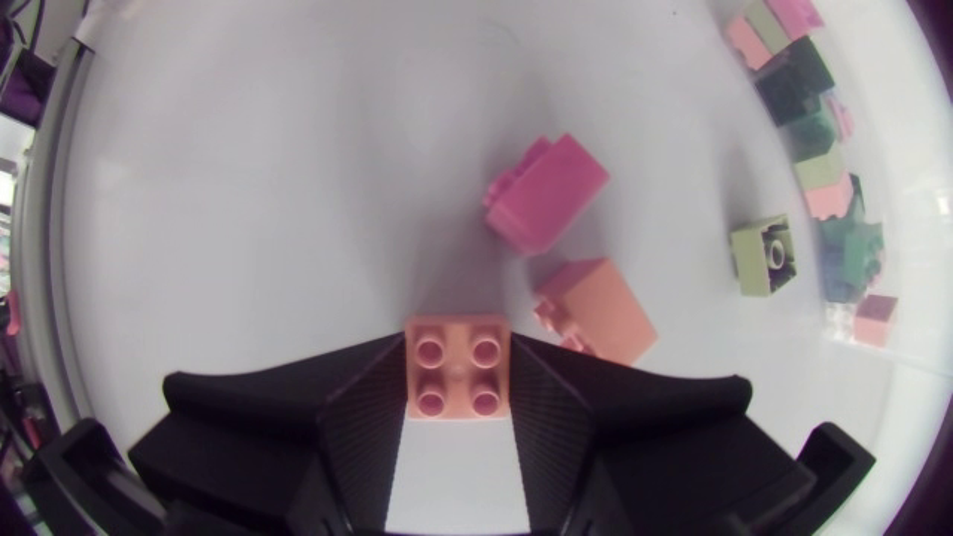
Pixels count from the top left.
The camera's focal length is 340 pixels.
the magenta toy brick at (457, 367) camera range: 9.5 cm.
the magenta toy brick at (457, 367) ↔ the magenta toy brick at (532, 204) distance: 5.1 cm.
